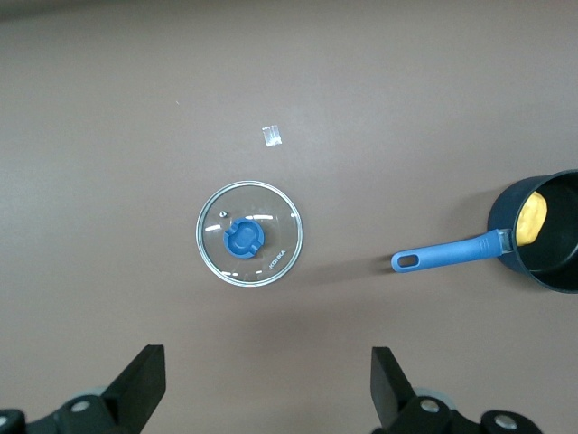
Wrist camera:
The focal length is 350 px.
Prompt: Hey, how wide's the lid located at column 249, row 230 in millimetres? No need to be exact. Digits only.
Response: 170

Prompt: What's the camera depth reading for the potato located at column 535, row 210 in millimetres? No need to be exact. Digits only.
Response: 500

